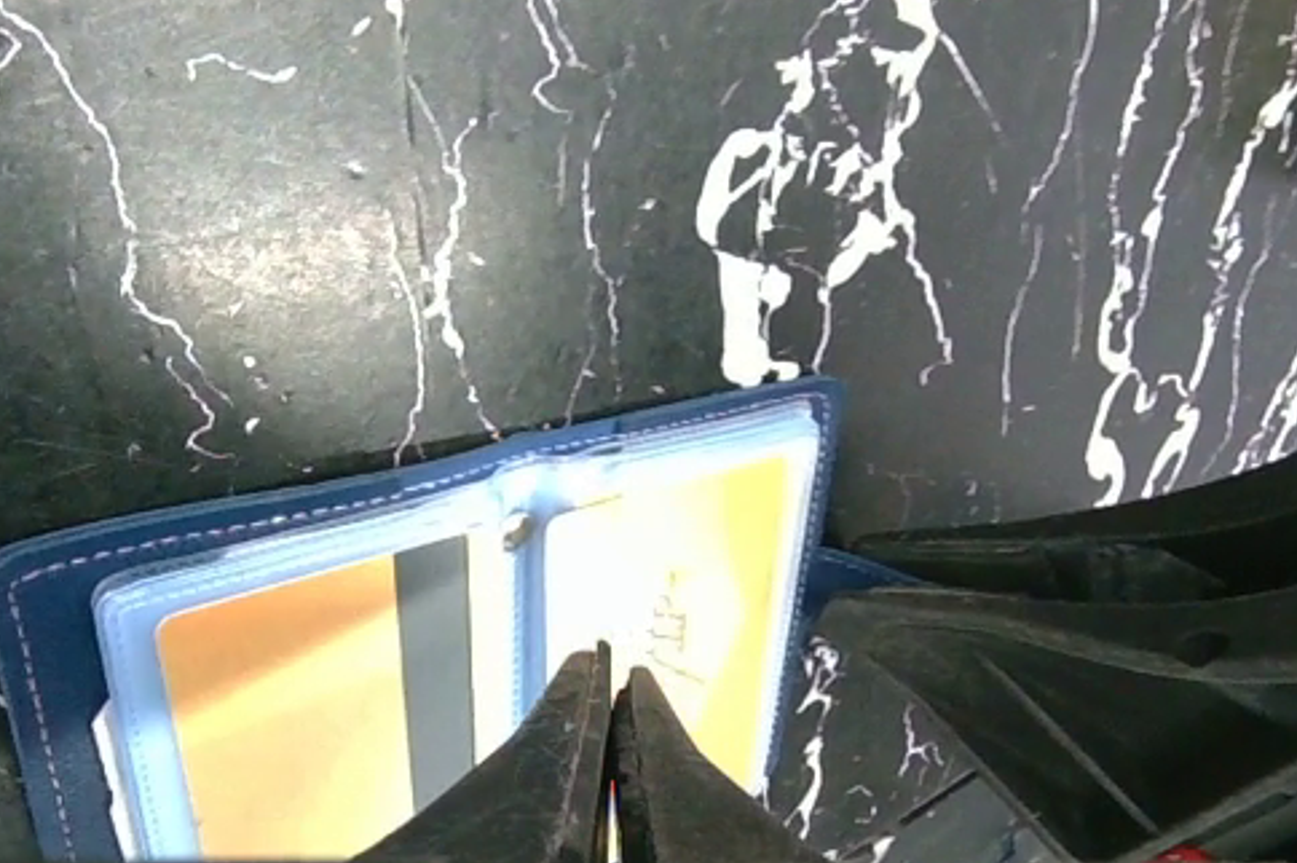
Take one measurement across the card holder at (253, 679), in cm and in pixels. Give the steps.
Real size ≈ 14.9 cm
Edges: (11, 716), (803, 579)
Size in pixels = sqrt((803 - 11)^2 + (716 - 579)^2) = 804 px
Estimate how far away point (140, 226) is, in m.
0.129
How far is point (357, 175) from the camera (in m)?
0.142
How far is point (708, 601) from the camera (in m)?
0.212
